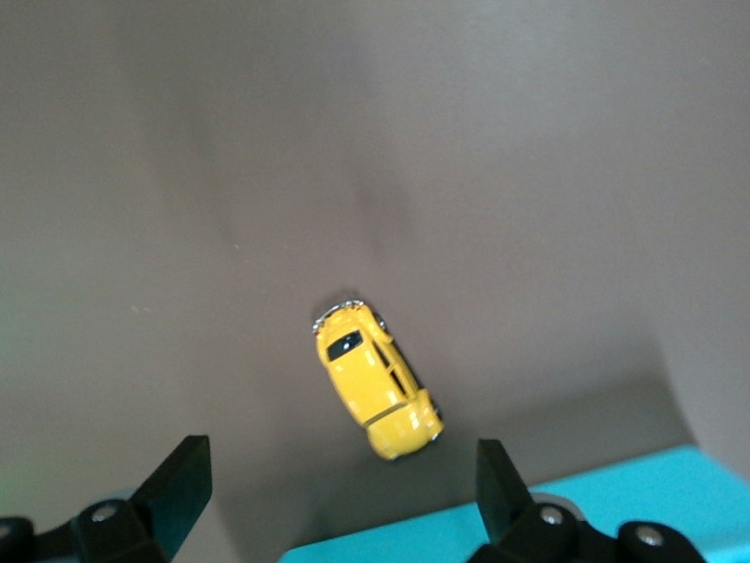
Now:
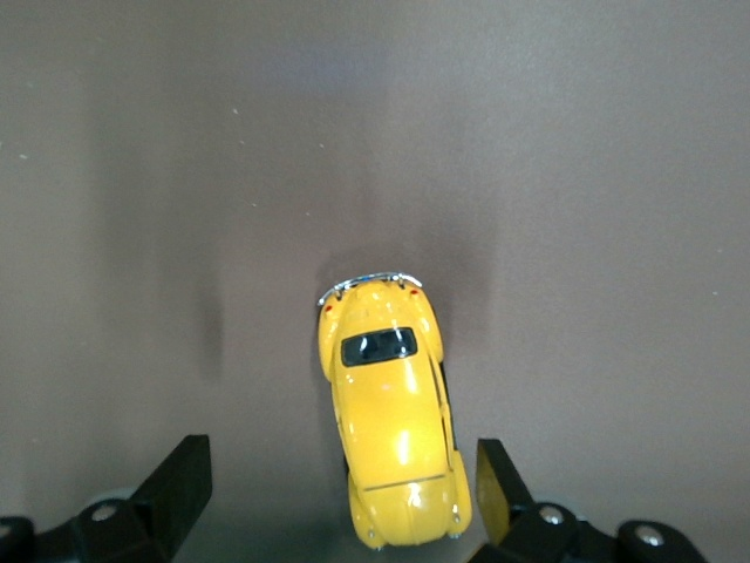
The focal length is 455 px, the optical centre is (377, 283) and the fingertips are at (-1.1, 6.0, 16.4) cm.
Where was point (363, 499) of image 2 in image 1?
[371, 431]
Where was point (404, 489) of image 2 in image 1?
[389, 419]
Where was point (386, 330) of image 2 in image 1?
[341, 334]
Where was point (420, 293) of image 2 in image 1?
[363, 308]
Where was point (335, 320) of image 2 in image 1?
[322, 339]
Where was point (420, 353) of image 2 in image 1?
[365, 342]
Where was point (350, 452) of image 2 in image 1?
[351, 407]
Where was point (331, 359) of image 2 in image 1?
[325, 360]
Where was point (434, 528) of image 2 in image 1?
[420, 438]
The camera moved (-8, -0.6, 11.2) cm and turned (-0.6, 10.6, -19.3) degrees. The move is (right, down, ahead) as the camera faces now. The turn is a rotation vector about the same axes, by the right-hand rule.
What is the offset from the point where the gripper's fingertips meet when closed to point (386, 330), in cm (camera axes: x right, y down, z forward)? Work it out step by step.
Same point in image 1: (341, 334)
Lens distortion: small
Corrected for the turn = (341, 334) rotated by (0.6, -10.6, 19.3) degrees = (241, 301)
Disparity in x = 241 - 386 = -145 px
Pixels from centre = 241 - 377 = -136 px
Depth = (focal length * move right - pixels from centre * move ahead) / disparity = (455 * (-8) - (-136) * 11.2) / (-145) = (-3640 - (-1523.2)) / (-145) = -2116.8 / (-145) = 14.6 cm
Right of the camera = (x - centre x) * depth / focal length = (386 - 377) * 14.6 / 455 = 0.3 cm
Down from the camera = (y - centre y) * depth / focal length = (330 - 283) * 14.6 / 455 = 1.5 cm
From the fingertips = (right, down, depth) - fingertips = (0.3, 1.5, 14.6) - (-1.1, 6.0, 16.4) = (1.4, -4.5, -1.8) cm
Is that point where the fingertips would close? no
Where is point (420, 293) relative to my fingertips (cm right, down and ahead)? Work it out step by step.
Same point in image 1: (363, 308)
Lens distortion: small
Corrected for the turn = (363, 308) rotated by (0.6, -10.6, 19.3) degrees = (272, 283)
Disparity in x = 272 - 420 = -148 px
Pixels from centre = 272 - 377 = -105 px
Depth = (focal length * move right - pixels from centre * move ahead) / disparity = (455 * (-8) - (-105) * 11.2) / (-148) = (-3640 - (-1176)) / (-148) = -2464 / (-148) = 16.6 cm
Right of the camera = (x - centre x) * depth / focal length = (420 - 377) * 16.6 / 455 = 1.6 cm
Down from the camera = (y - centre y) * depth / focal length = (293 - 283) * 16.6 / 455 = 0.4 cm
From the fingertips = (right, down, depth) - fingertips = (1.6, 0.4, 16.6) - (-1.1, 6.0, 16.4) = (2.7, -5.6, 0.2) cm
Is that point where the fingertips would close? no
